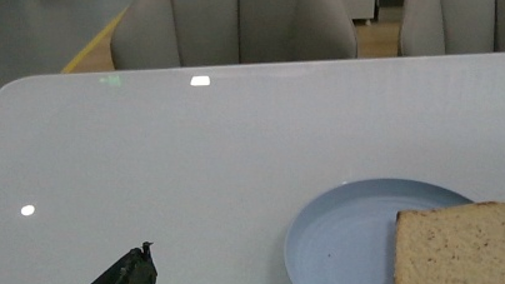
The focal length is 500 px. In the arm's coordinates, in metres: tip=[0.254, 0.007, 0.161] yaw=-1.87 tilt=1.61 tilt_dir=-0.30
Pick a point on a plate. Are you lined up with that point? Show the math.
Plate: pixel (336, 259)
Going straight down, the gripper lands: below the image
Error right in the image ≈ 0.032 m
Error up in the image ≈ 0.261 m
Image right, in the arm's axes = (cos(yaw), sin(yaw)) = (cos(-1.87), sin(-1.87)) = (-0.295, -0.956)
Image up, in the arm's axes = (-sin(yaw), cos(yaw)) = (0.956, -0.295)
Move = error right * image right + error up * image up = 0.032 * (-0.295, -0.956) + 0.261 * (0.956, -0.295) = (0.240, -0.108) m
Goal = tip + move = (0.254, 0.007) + (0.240, -0.108) = (0.494, -0.101) m
Length of the move = sqrt(0.240^2 + (-0.108)^2) = 0.263 m
Lined up (within 0.02 m)? 0.263 >= 0.02, so no
